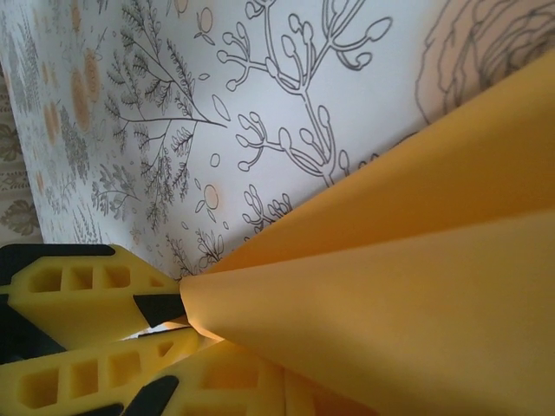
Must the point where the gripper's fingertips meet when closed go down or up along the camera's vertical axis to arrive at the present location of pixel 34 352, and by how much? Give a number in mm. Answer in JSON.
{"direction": "down", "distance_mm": 22}

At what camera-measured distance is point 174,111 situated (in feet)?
0.414

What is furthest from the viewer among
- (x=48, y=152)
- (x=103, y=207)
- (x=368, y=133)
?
(x=48, y=152)

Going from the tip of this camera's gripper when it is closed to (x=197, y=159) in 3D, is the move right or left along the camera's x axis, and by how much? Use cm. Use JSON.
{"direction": "left", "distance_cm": 3.0}

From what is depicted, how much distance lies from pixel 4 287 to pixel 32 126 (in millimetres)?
416

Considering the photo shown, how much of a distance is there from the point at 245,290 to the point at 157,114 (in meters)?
0.094

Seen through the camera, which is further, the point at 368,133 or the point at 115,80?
the point at 115,80

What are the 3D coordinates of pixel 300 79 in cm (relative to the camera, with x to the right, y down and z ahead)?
(0.5, -2.9, 7.7)

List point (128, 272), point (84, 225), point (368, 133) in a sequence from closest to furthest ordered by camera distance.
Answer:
point (368, 133) < point (128, 272) < point (84, 225)

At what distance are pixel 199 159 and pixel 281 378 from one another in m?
0.079

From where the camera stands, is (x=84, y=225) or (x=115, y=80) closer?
(x=115, y=80)

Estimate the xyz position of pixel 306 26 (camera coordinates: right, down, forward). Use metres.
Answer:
(0.006, -0.039, 0.072)

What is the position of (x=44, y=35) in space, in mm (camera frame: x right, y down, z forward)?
(-193, -141, 274)

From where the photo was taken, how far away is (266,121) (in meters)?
0.088

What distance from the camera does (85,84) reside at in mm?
211

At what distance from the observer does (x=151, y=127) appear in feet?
0.476

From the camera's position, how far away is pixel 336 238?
0.070 meters

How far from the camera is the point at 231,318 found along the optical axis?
8.1 centimetres

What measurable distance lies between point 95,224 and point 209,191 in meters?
0.190

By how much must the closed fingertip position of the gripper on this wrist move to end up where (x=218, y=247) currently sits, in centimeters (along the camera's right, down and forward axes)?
(-2.3, -2.1, 2.7)

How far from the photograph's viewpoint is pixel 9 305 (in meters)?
0.111

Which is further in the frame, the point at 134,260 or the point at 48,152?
the point at 48,152

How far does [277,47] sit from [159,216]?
10.3 centimetres

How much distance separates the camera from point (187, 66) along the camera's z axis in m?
0.113

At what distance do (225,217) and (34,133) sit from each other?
461 millimetres

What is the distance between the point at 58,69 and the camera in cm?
25.9

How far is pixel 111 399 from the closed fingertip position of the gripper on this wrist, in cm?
5.9
